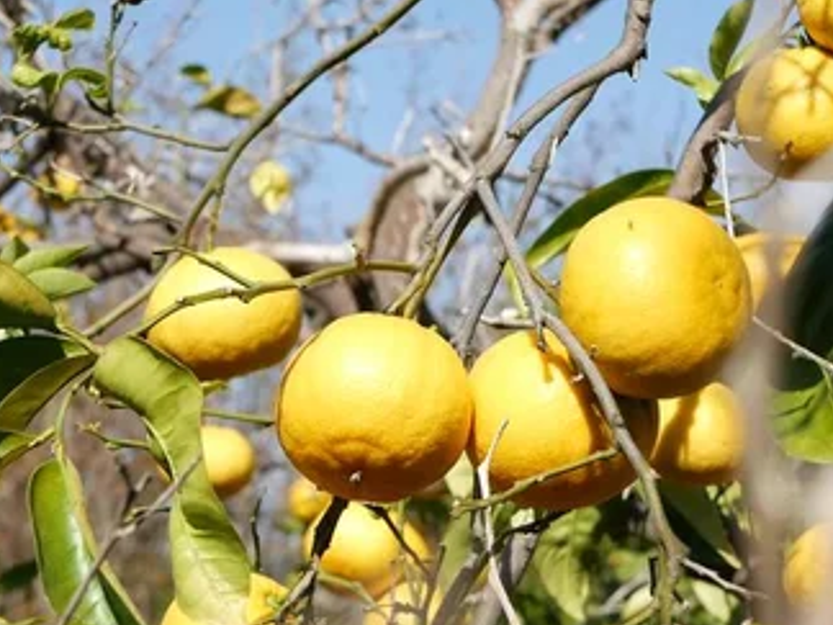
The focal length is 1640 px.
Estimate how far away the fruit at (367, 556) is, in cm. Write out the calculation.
Edge pixels: (340, 516), (429, 557)
True size ≈ 7.3 cm
Size in the image = sqrt((429 - 340)^2 + (557 - 516)^2) = 98 px
Depth = focal length * true size / size in the image = 1640 * 7.3 / 98 = 122.2 cm
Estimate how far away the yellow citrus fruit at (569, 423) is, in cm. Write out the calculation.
Edge pixels: (471, 423), (657, 422)
True size ≈ 7.8 cm
Size in the image = sqrt((657 - 471)^2 + (423 - 422)^2) = 186 px
Depth = focal length * true size / size in the image = 1640 * 7.8 / 186 = 68.8 cm
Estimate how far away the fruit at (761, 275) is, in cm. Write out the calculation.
Edge pixels: (759, 231), (759, 304)
True size ≈ 3.9 cm
Size in the image = 304 - 231 = 73 px
Depth = focal length * true size / size in the image = 1640 * 3.9 / 73 = 87.6 cm
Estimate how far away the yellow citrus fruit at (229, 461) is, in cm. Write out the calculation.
Edge pixels: (226, 425), (226, 497)
True size ≈ 6.3 cm
Size in the image = 497 - 425 = 72 px
Depth = focal length * true size / size in the image = 1640 * 6.3 / 72 = 143.5 cm
